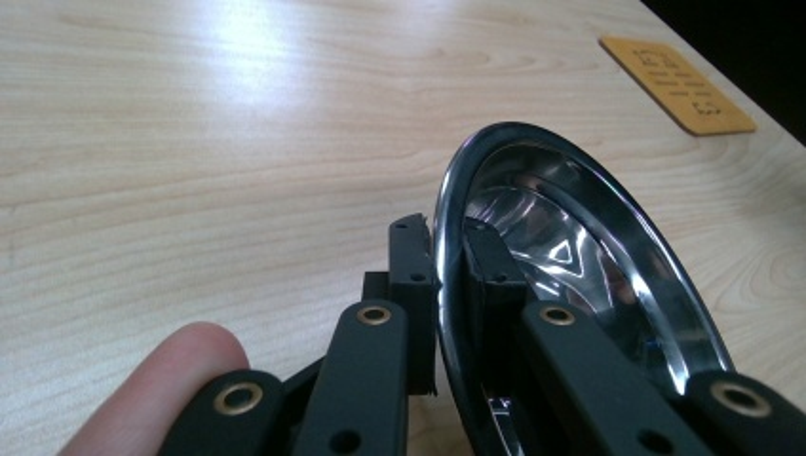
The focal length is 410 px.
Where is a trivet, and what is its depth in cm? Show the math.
Pixel: (677, 86)
Opposite edges: (623, 38), (728, 134)
Apparent span = sqrt((728 - 623)**2 + (134 - 38)**2) = 142 px
Actual span ~ 14.3 cm
Distance = focal length * actual span / apparent span = 410 * 14.3 / 142 = 41.3 cm
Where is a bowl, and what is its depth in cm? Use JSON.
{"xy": [573, 249], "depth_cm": 17.0}
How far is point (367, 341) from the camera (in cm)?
6.5
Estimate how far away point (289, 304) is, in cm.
15.0
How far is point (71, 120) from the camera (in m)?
0.16
